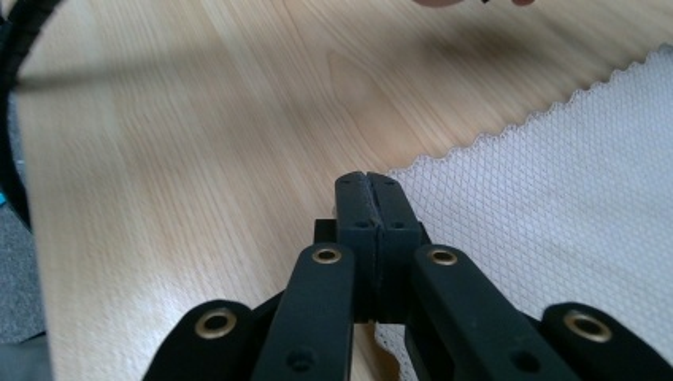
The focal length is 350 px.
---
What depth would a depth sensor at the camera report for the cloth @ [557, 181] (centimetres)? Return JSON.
{"answer_cm": 15.0}

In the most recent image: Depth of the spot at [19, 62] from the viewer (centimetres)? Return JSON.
{"answer_cm": 14.5}

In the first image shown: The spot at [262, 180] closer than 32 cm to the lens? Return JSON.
{"answer": true}

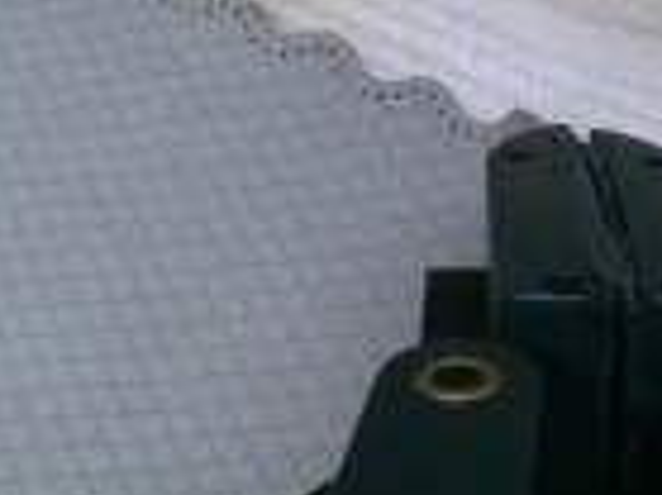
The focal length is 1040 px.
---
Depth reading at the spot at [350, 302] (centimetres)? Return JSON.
{"answer_cm": 9.8}

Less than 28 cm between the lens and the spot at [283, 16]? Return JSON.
{"answer": true}

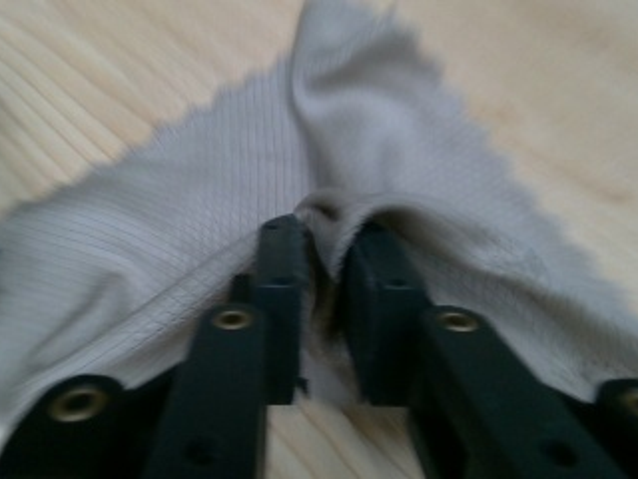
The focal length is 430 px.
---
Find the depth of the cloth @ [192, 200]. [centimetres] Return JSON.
{"answer_cm": 15.0}

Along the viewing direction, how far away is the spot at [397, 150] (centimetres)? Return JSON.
{"answer_cm": 16.2}

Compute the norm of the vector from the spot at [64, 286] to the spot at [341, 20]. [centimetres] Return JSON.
{"answer_cm": 14.8}

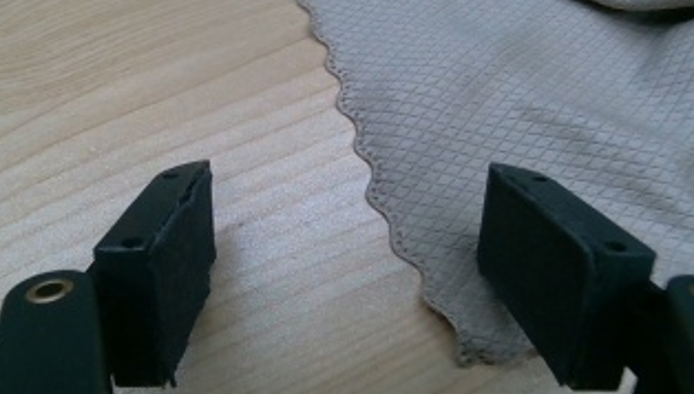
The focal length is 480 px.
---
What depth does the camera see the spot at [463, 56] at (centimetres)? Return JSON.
{"answer_cm": 14.0}

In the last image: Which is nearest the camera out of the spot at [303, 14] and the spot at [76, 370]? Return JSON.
{"answer": "spot at [76, 370]"}

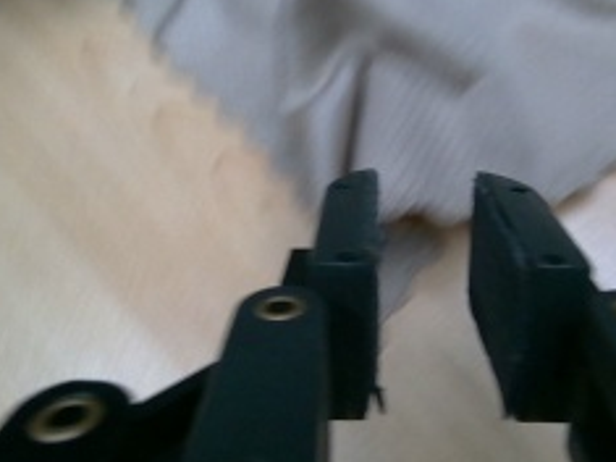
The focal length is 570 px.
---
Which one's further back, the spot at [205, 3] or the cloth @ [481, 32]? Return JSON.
{"answer": "spot at [205, 3]"}

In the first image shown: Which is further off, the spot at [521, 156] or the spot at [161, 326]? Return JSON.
{"answer": "spot at [521, 156]"}

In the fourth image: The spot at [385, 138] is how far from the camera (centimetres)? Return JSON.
{"answer_cm": 12.5}

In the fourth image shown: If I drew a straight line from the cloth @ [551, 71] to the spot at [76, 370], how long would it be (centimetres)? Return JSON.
{"answer_cm": 13.7}

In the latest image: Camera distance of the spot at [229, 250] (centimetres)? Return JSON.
{"answer_cm": 15.2}

